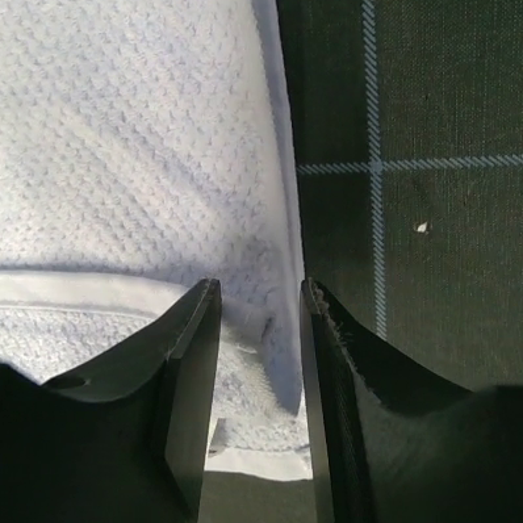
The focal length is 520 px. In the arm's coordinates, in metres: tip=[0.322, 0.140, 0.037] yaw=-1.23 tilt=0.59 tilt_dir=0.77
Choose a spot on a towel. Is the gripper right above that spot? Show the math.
Towel: at (65, 134)
Spot straight below the gripper: (271, 274)
Offset right in the picture ≈ -0.068 m
Offset up in the picture ≈ 0.041 m
Picture right, in the arm's axes = (cos(yaw), sin(yaw)) = (cos(-1.23), sin(-1.23)) = (0.334, -0.942)
Picture up, in the arm's axes = (-sin(yaw), cos(yaw)) = (0.942, 0.334)
Move = offset right * picture right + offset up * picture up = -0.068 * (0.334, -0.942) + 0.041 * (0.942, 0.334) = (0.016, 0.078) m
Target = tip + move = (0.322, 0.140) + (0.016, 0.078) = (0.338, 0.218) m
Distance to move = sqrt(0.016^2 + 0.078^2) = 0.080 m
Lined up (within 0.02 m)? 0.080 >= 0.02, so no
